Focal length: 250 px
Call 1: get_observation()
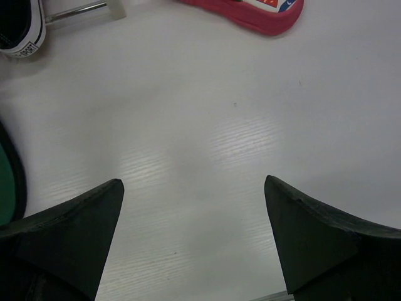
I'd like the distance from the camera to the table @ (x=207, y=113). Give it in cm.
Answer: approx. 32.5 cm
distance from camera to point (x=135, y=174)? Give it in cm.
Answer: approx. 31.7 cm
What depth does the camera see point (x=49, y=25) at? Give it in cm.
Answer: approx. 34.6 cm
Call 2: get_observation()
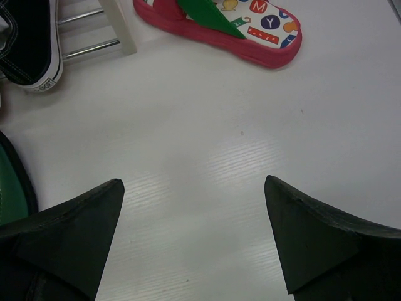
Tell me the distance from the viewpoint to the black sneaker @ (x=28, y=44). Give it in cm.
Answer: approx. 28.6 cm
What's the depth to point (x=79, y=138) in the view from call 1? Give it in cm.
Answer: approx. 32.5 cm
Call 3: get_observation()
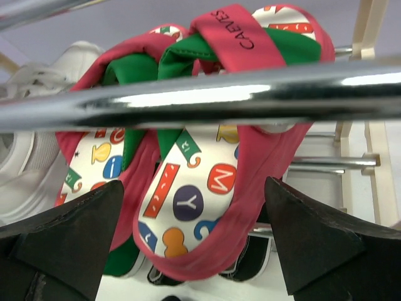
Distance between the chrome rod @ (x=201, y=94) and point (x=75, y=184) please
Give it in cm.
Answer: approx. 21.2 cm
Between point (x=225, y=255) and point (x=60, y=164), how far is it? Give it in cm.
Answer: approx. 19.8 cm
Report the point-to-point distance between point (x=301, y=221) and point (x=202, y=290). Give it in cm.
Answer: approx. 31.8 cm
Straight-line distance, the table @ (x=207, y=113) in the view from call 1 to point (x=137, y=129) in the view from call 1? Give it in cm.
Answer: approx. 9.4 cm
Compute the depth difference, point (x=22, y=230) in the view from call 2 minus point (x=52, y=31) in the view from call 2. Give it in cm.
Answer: approx. -24.5 cm
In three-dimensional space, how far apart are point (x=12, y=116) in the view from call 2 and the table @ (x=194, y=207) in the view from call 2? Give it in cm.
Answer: approx. 29.2 cm
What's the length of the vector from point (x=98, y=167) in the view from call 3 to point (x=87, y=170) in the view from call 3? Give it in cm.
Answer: approx. 1.2 cm
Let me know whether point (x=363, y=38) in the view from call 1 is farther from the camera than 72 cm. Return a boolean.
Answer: false
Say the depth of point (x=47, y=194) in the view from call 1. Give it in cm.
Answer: approx. 31.7 cm
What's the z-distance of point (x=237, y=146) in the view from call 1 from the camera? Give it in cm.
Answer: approx. 31.9 cm
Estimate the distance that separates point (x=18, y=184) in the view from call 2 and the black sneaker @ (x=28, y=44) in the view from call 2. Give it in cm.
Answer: approx. 17.0 cm
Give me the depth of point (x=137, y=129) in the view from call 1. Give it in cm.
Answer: approx. 32.5 cm
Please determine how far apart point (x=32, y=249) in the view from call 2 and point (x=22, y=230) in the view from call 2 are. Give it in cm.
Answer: approx. 0.8 cm
